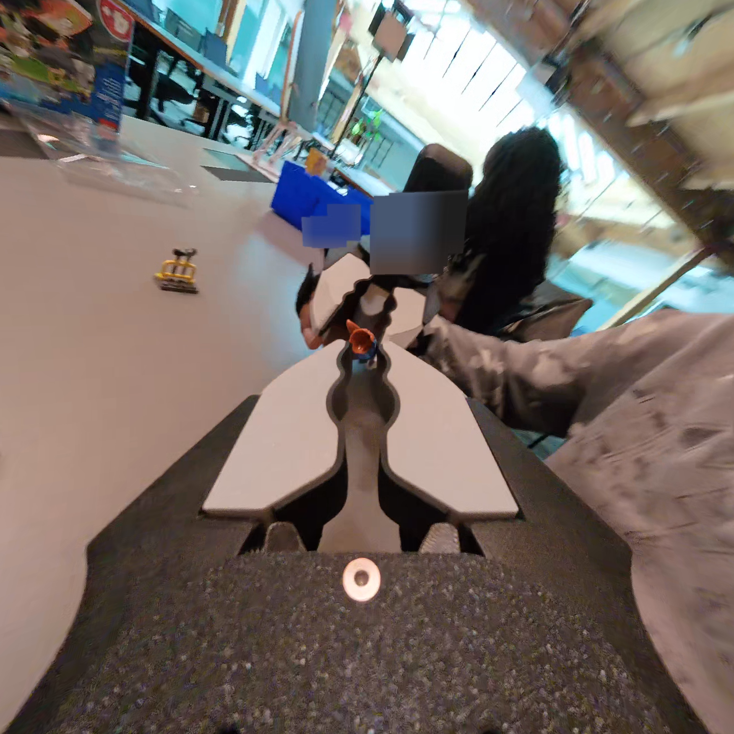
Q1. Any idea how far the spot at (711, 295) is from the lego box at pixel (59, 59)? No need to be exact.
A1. ~704 centimetres.

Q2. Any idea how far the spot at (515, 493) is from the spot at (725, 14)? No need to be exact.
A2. ~497 centimetres.

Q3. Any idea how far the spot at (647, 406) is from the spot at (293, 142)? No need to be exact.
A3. ~122 centimetres.

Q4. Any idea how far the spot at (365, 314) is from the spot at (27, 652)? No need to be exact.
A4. ~24 centimetres.

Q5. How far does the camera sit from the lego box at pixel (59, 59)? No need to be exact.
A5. ~33 centimetres.

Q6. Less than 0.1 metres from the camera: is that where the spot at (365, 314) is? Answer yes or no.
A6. No.

